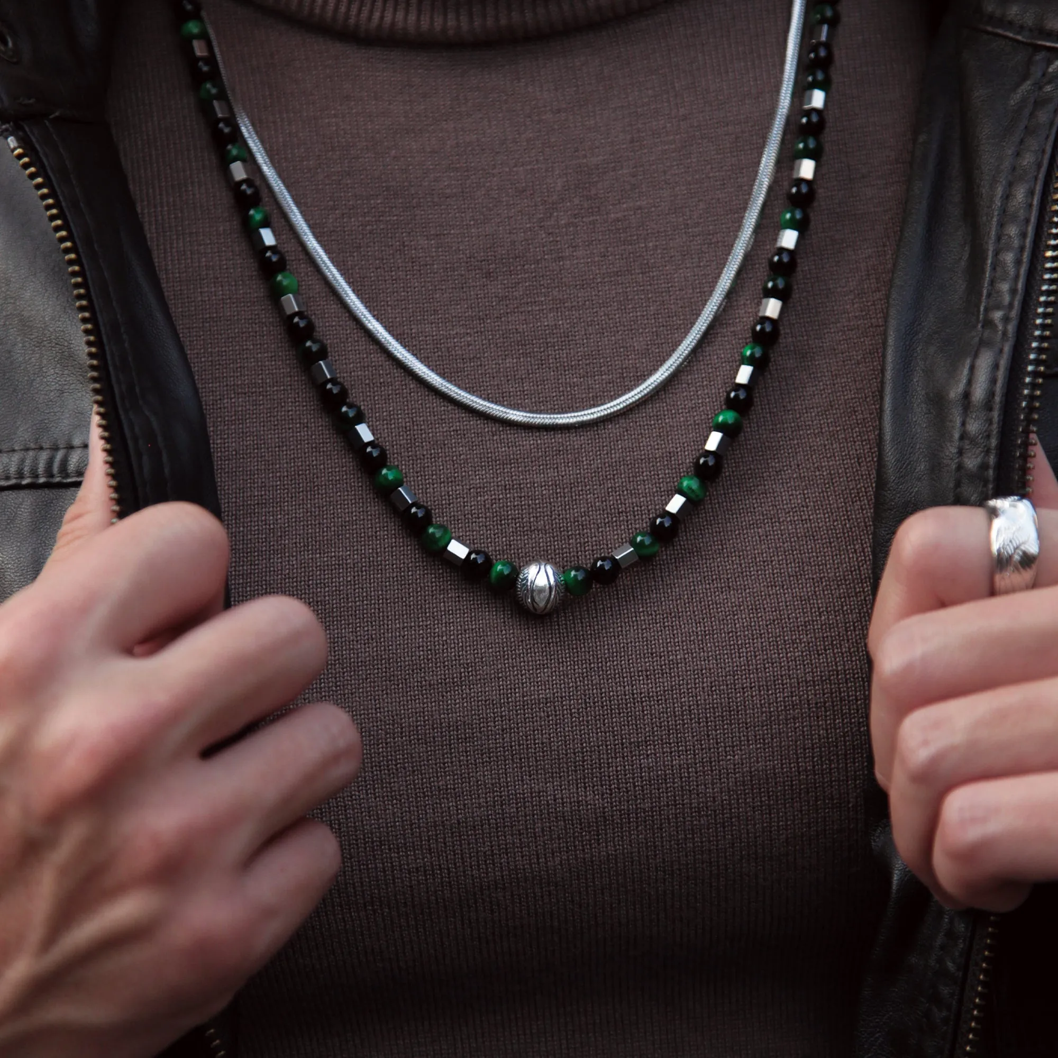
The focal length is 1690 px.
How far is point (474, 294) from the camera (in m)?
0.496
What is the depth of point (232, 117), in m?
0.508
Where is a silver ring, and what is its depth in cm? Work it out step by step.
Position in the image: (1012, 544)
Edge pixels: (1011, 496), (1014, 590)
Size in pixels = √((1014 − 1011)² + (590 − 496)²) = 94 px
Actual size ≈ 2.2 cm
Distance = focal length × actual size ÷ size in pixels = 1690 × 2.2 ÷ 94 = 39.6 cm
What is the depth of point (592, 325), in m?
0.496
